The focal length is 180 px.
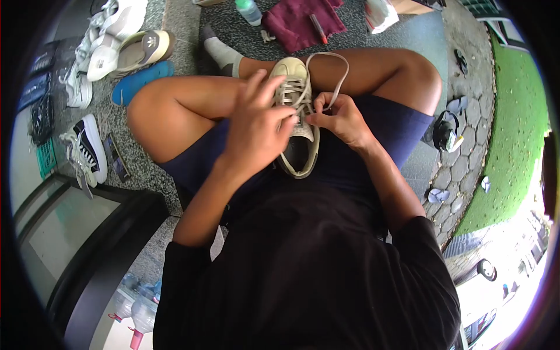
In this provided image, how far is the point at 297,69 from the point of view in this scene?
0.31 metres

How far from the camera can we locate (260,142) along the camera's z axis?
24.1 centimetres

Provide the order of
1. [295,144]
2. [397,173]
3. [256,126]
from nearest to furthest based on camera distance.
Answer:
[256,126], [397,173], [295,144]

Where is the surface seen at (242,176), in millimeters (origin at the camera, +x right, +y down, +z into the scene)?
(-59, -1, 255)

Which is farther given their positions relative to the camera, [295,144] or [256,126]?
[295,144]

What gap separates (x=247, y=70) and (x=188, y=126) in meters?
0.21

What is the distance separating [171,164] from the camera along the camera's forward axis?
318mm

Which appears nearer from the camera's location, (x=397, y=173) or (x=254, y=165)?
(x=254, y=165)

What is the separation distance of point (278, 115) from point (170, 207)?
42.8cm

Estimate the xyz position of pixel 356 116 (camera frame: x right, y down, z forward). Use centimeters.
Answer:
(12.5, -10.3, 27.6)

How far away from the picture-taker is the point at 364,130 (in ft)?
0.91

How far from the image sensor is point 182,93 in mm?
260

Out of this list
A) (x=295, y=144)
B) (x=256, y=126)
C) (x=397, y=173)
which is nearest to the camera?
(x=256, y=126)

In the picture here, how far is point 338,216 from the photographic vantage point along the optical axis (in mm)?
294

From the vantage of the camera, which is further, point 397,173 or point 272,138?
point 397,173

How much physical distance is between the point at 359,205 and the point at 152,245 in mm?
801

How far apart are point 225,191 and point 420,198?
939mm

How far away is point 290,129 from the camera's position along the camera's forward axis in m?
0.28

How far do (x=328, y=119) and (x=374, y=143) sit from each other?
3.58 inches

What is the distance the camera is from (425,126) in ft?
0.88

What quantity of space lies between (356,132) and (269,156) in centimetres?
14.9

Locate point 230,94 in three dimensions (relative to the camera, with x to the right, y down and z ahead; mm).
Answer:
(-97, -153, 295)

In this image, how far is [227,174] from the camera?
9.93 inches
